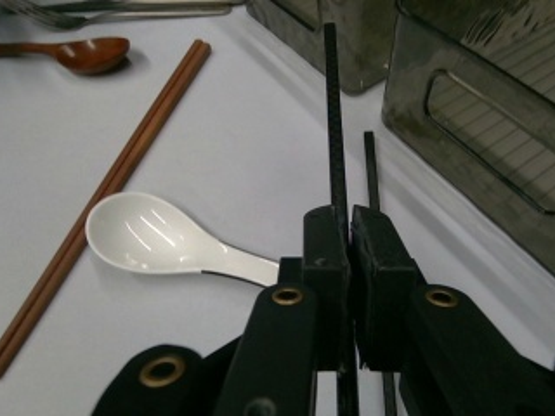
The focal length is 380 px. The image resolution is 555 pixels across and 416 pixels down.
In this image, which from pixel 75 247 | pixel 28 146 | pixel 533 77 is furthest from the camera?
pixel 28 146

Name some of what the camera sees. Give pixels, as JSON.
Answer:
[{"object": "black chopstick", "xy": [332, 111]}]

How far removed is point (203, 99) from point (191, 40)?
76 millimetres

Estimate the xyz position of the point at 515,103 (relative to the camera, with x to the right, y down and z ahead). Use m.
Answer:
(0.094, -0.041, 0.141)

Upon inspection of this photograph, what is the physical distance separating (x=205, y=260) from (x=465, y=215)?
0.138 metres

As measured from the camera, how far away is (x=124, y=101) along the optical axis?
284 millimetres

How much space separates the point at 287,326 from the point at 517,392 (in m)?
0.033

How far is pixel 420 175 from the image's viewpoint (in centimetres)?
21.2

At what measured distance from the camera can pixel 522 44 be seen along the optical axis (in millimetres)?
260

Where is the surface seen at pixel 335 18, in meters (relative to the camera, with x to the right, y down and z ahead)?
(0.035, -0.112, 0.220)

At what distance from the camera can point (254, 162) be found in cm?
23.5

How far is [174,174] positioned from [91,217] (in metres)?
0.057

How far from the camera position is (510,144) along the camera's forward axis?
213mm

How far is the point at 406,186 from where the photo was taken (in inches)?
8.24

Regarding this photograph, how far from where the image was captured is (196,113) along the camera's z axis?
266mm

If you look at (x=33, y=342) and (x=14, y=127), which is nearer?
(x=33, y=342)

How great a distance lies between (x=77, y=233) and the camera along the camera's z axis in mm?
218
